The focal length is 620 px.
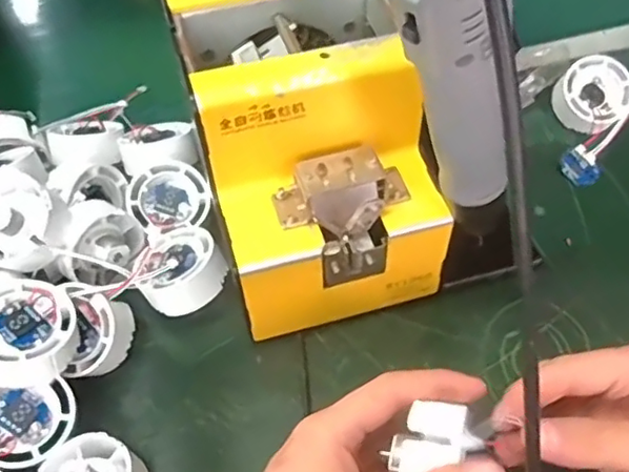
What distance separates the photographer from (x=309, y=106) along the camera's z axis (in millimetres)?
327

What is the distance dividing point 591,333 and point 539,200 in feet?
0.376

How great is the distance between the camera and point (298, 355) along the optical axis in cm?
37.8

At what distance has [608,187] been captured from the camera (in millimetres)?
462

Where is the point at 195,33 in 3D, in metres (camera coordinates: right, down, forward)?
(-0.069, -0.117, 0.374)

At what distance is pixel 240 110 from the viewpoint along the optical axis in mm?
317

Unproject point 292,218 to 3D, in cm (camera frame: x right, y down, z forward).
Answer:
(-1.1, -0.9, 34.0)

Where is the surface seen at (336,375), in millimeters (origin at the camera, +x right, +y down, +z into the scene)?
(13, 85, 369)

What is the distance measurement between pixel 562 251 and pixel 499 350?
0.097m

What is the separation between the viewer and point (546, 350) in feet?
1.225

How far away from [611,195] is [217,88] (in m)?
0.307

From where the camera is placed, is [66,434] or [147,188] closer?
[66,434]

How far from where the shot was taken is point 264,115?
32.3cm

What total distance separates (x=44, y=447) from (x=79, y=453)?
2.0 cm

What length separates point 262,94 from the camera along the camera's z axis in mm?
315

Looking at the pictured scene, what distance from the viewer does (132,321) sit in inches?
14.66

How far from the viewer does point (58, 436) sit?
0.332 m

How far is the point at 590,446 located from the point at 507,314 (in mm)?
140

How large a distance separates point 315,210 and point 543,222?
19.7 cm

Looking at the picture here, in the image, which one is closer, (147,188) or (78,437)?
(78,437)
